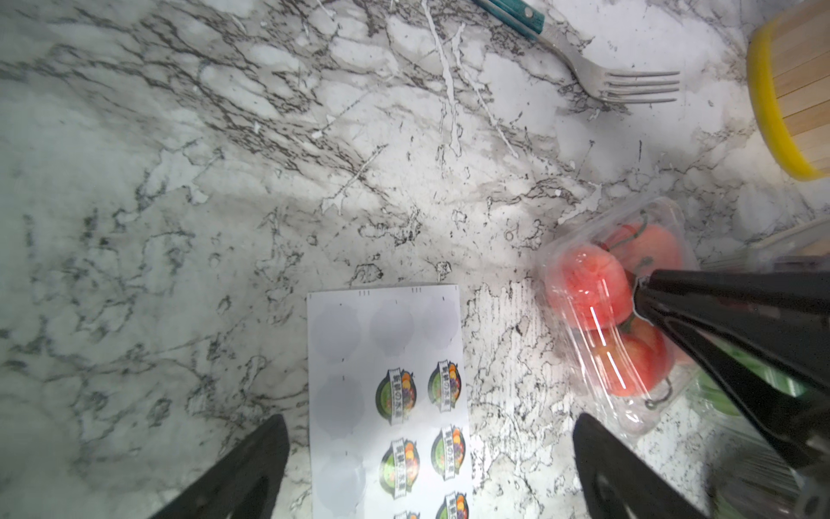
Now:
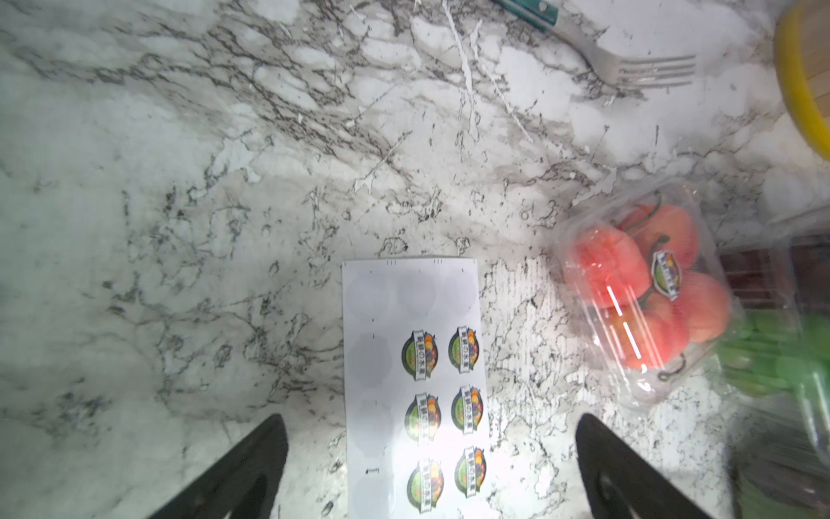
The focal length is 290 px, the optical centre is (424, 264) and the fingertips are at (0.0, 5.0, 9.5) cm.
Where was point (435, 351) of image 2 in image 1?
[413, 390]
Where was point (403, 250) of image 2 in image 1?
[378, 278]
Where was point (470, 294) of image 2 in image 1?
[452, 324]
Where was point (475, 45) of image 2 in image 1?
[457, 51]
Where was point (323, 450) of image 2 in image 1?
[284, 512]
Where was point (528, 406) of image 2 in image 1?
[513, 441]
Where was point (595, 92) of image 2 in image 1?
[581, 105]
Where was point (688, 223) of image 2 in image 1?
[672, 244]
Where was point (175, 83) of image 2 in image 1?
[97, 82]
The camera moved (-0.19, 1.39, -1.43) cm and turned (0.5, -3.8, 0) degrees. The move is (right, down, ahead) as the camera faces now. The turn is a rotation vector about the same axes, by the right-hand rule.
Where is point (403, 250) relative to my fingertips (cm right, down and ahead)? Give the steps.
Match in image 1: (378, 278)
Lens distortion: small
Without the rotation = (378, 278) rotated by (-0.5, 3.8, 0) degrees = (398, 280)
Shift in y = 280 − 250 = 30 px
Pixels from centre = 280 − 264 = 16 px
Depth = (focal length × move down − pixels from centre × move ahead) / shift = (290 × 1.39 − 16 × (-1.43)) / 30 = (403.1 − (-22.88)) / 30 = 425.98 / 30 = 14.2 cm
Right of the camera = (x − centre x) × depth / focal length = (403 − 424) × 14.2 / 290 = -1.0 cm
Down from the camera = (y − centre y) × depth / focal length = (250 − 264) × 14.2 / 290 = -0.7 cm
From the fingertips = (right, down, depth) − fingertips = (-1.0, -0.7, 14.2) − (0.0, 5.0, 9.5) = (-1.0, -5.7, 4.7) cm
Would the fingertips close on that exact spot? no
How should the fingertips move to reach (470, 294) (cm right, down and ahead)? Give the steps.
Match in image 1: (452, 324)
Lens distortion: small
Without the rotation = (452, 324) rotated by (-0.5, 3.8, 0) degrees = (472, 327)
Shift in y = 327 − 294 = 33 px
Pixels from centre = 327 − 264 = 63 px
Depth = (focal length × move down − pixels from centre × move ahead) / shift = (290 × 1.39 − 63 × (-1.43)) / 33 = (403.1 − (-90.09)) / 33 = 493.19 / 33 = 14.9 cm
Right of the camera = (x − centre x) × depth / focal length = (470 − 424) × 14.9 / 290 = 2.4 cm
Down from the camera = (y − centre y) × depth / focal length = (294 − 264) × 14.9 / 290 = 1.5 cm
From the fingertips = (right, down, depth) − fingertips = (2.4, 1.5, 14.9) − (0.0, 5.0, 9.5) = (2.4, -3.5, 5.4) cm
Would the fingertips close on that exact spot? no
